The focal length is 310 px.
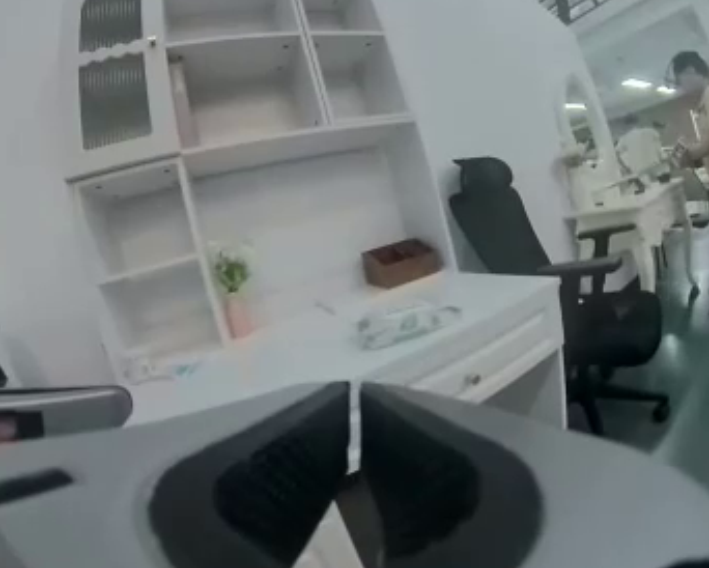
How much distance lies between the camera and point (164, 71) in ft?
1.974

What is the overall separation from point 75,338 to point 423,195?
46.32 inches

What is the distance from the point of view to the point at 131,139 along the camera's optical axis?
1.970 ft

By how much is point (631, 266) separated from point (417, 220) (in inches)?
68.42

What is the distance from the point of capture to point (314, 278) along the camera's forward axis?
1045 mm

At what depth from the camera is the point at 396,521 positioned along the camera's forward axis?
0.315 ft

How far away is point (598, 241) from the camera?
1111 millimetres

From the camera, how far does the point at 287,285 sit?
1.015 meters

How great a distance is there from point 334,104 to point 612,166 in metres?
1.968

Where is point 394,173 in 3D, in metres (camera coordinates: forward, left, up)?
(1.084, -0.148, 0.402)

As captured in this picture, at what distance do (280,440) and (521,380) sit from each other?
86.3 centimetres

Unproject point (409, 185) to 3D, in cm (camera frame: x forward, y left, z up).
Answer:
(103.1, -19.0, 33.7)

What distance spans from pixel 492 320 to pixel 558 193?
1403 millimetres

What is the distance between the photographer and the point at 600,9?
2.283 metres

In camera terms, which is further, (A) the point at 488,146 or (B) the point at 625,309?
(A) the point at 488,146

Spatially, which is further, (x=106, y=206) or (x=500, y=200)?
(x=500, y=200)

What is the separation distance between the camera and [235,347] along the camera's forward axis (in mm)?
783

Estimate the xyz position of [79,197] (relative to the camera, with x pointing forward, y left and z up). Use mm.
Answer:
(591, 662, 181)

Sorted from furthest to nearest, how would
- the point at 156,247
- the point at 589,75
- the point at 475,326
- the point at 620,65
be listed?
1. the point at 620,65
2. the point at 589,75
3. the point at 156,247
4. the point at 475,326

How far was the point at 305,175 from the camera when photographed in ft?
3.310

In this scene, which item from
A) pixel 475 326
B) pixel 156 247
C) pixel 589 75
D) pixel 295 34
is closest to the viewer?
pixel 475 326

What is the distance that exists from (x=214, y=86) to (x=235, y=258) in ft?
2.011
